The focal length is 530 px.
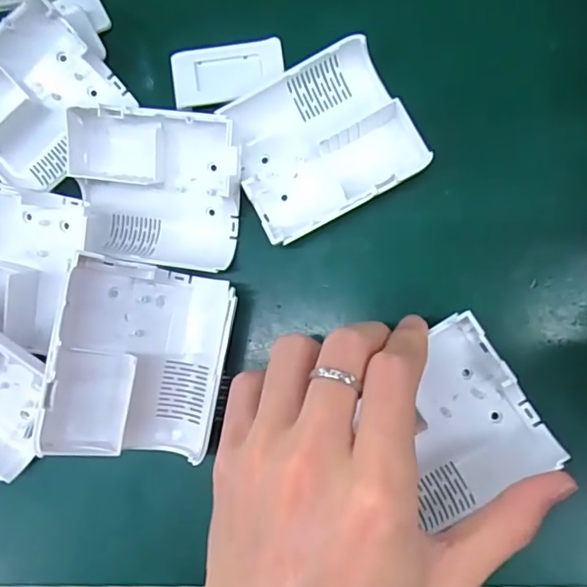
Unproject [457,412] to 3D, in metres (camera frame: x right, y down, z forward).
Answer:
(0.069, 0.050, 0.224)

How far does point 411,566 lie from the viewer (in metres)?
0.166

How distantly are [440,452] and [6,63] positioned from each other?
27.2 centimetres

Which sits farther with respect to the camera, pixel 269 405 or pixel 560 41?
pixel 560 41

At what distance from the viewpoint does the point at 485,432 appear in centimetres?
22.1

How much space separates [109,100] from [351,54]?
0.123 m

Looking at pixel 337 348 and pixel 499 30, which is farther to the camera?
pixel 499 30

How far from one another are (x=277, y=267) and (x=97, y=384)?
0.094 m

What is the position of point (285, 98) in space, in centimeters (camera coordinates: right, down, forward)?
(-0.4, -9.1, 25.0)

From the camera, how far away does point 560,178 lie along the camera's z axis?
0.240m

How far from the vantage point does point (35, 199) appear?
249 mm

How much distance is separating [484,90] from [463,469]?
17.2 centimetres

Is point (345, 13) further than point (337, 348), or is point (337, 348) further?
point (345, 13)

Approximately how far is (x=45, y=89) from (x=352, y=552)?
0.256 m

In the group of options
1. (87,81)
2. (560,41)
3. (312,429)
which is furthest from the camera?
(87,81)

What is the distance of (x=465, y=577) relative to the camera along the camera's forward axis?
18.4 centimetres

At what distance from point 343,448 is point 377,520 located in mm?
24

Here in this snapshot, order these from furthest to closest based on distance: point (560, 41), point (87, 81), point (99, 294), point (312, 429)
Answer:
point (87, 81)
point (560, 41)
point (99, 294)
point (312, 429)

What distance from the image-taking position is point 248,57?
263 mm

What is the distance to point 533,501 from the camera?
19.3cm

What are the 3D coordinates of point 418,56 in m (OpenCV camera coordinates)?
(0.059, -0.112, 0.253)

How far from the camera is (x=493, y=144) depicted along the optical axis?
0.247 meters

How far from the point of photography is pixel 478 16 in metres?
0.253
